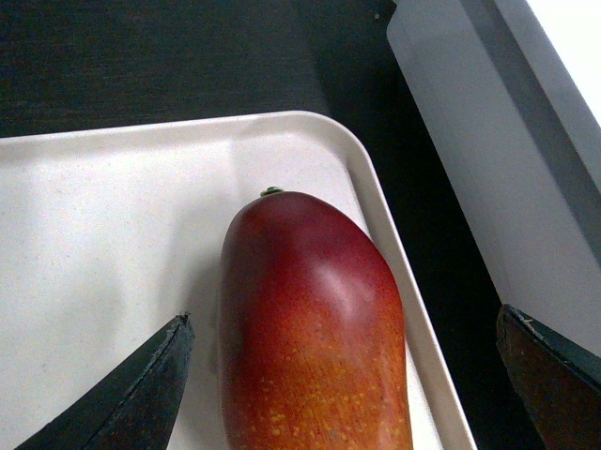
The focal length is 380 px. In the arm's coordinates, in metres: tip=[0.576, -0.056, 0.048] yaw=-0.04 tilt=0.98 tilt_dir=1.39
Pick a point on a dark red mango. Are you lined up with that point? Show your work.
Dark red mango: pixel (315, 328)
Going straight down, the gripper lands at: (337, 321)
Offset right in the image: about -0.007 m
Offset up in the image: about -0.002 m
Image right, in the arm's axes = (cos(yaw), sin(yaw)) = (cos(-0.04), sin(-0.04)) = (0.999, -0.040)
Image up, in the arm's axes = (-sin(yaw), cos(yaw)) = (0.040, 0.999)
Move = offset right * image right + offset up * image up = -0.007 * (0.999, -0.040) + (-0.002) * (0.040, 0.999) = (-0.007, -0.002) m
Goal = tip + move = (0.576, -0.056) + (-0.007, -0.002) = (0.569, -0.058) m
Length of the move = sqrt((-0.007)^2 + (-0.002)^2) = 0.007 m
Lined up (within 0.02 m)? 0.007 < 0.02, so yes
